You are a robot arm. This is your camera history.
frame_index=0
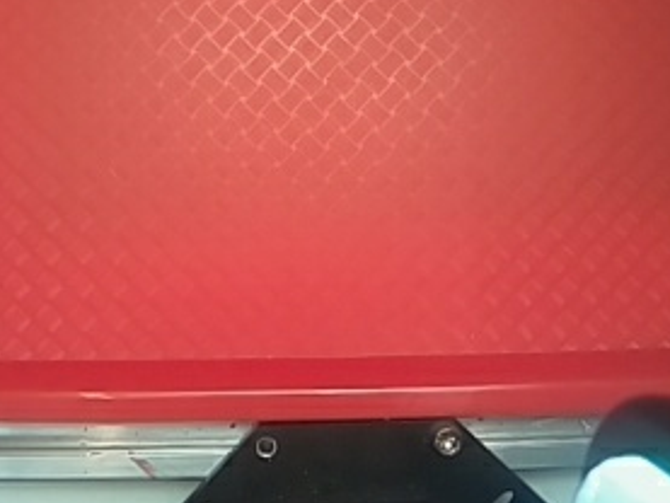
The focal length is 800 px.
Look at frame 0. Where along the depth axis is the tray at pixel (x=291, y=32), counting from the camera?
28.0 cm
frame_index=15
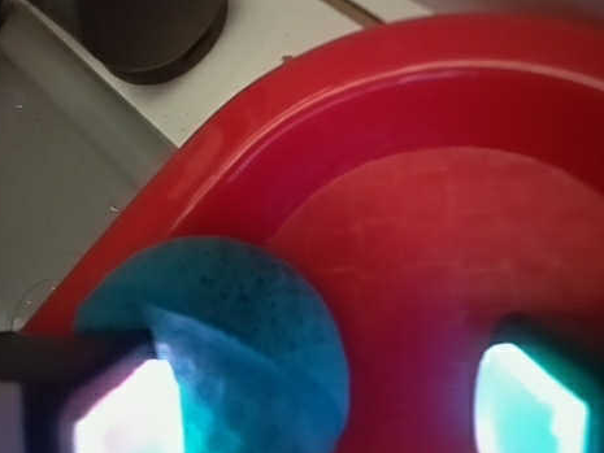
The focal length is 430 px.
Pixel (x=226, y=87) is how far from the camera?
9.6 cm
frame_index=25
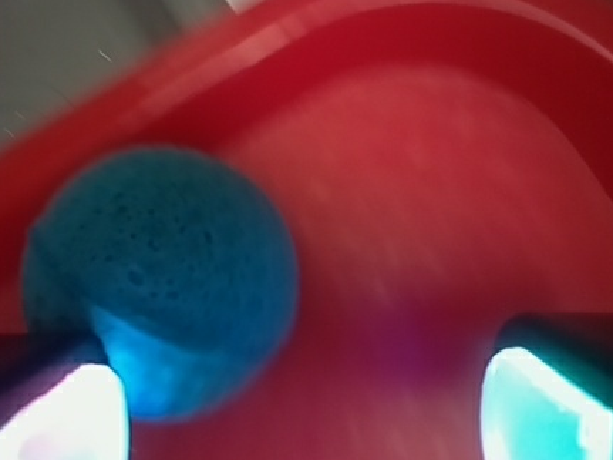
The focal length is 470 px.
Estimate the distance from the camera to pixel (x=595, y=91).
9.1 cm
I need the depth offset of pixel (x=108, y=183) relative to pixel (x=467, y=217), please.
-2.1 cm
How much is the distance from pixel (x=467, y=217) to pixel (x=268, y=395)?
5.4 cm
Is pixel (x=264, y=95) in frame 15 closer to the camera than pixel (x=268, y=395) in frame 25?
Yes
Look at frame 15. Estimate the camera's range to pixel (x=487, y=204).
7.8 cm
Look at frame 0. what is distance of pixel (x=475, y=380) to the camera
27.6 cm
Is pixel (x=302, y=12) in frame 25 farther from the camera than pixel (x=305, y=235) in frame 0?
No
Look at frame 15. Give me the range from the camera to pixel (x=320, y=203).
8.5 cm
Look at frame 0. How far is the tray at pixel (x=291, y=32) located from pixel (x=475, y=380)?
13.6 cm
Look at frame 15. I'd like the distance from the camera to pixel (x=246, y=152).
7.3 cm
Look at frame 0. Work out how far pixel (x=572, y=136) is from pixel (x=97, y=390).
18.6 cm
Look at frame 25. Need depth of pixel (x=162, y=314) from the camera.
7.2 cm
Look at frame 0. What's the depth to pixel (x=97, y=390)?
26.3 cm
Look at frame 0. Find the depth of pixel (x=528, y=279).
28.7 cm
